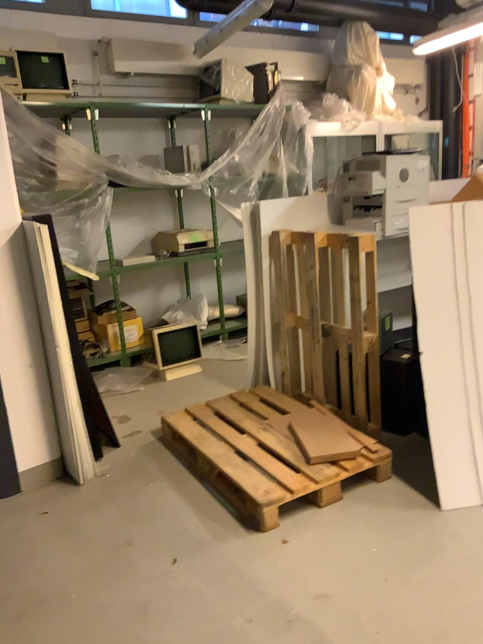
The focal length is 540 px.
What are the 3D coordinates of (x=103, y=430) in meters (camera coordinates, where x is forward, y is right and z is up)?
(3.36, -0.85, -0.67)

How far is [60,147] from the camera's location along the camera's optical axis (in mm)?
4027

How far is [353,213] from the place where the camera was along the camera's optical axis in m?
3.58

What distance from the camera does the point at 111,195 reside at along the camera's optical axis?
4.43 m

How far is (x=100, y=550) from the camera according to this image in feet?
7.86

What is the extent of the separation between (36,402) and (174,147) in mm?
2886

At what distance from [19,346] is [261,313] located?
62.7 inches

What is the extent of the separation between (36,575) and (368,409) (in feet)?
6.19

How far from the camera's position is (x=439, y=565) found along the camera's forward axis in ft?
7.08

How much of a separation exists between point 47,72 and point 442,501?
4.09m

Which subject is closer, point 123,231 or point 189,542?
point 189,542

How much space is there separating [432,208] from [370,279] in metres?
0.59

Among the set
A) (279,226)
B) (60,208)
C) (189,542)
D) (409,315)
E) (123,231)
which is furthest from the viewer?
(123,231)

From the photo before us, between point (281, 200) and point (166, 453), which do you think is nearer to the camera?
point (166, 453)

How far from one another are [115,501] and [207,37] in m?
3.88

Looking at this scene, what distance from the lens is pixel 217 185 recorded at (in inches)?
185

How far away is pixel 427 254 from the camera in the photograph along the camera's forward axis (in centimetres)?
252

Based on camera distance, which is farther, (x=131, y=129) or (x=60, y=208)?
(x=131, y=129)

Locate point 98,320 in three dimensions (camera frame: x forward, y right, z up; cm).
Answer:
(475, -126, 1)

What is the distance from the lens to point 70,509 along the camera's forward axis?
272cm

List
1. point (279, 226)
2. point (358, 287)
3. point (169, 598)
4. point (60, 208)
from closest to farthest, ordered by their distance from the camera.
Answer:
point (169, 598) → point (358, 287) → point (279, 226) → point (60, 208)

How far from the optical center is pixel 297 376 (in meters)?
3.63

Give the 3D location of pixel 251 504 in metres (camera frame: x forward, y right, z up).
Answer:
(2.48, 0.04, -0.83)
